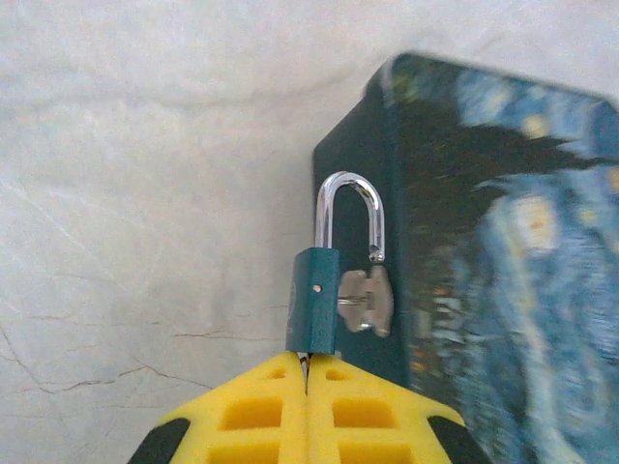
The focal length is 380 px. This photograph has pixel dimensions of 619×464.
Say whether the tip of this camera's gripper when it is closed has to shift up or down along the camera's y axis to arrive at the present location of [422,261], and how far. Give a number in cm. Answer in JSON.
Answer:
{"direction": "up", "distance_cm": 2.6}

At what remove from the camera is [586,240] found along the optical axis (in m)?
0.146

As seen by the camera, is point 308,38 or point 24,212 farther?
point 308,38

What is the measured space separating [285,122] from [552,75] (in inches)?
8.67

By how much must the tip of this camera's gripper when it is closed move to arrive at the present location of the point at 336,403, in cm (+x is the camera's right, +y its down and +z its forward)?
(0.5, -0.4, -2.3)

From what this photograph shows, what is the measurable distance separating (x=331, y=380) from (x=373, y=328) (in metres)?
0.054

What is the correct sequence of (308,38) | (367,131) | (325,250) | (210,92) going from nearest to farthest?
1. (325,250)
2. (367,131)
3. (210,92)
4. (308,38)

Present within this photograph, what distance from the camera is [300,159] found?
19.5 cm

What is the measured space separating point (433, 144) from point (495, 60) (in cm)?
18.3

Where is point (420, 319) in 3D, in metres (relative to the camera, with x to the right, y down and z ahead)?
(0.035, 0.026, 0.115)

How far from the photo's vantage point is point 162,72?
17.8cm

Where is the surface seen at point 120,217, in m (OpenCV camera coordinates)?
(-0.078, -0.007, 0.161)

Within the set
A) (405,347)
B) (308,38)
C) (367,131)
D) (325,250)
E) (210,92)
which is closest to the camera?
(325,250)

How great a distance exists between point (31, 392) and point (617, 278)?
0.752 ft

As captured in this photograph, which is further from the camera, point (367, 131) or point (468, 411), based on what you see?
point (367, 131)

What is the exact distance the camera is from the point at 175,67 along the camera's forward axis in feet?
0.594

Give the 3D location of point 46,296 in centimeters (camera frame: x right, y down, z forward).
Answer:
(-10.0, 2.5, 14.6)

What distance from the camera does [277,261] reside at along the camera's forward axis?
0.594 ft

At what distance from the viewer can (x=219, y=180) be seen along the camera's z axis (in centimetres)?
17.8

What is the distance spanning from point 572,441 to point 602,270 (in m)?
0.064

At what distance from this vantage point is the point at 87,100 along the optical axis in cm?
16.4

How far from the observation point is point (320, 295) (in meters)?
0.087

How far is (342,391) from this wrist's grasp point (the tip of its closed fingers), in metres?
0.022

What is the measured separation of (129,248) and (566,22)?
0.358 m

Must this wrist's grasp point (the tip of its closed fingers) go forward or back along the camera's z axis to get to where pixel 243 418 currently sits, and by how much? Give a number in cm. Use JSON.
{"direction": "back", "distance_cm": 2.0}

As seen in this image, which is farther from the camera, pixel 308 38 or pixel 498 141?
pixel 308 38

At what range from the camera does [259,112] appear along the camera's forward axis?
0.192 m
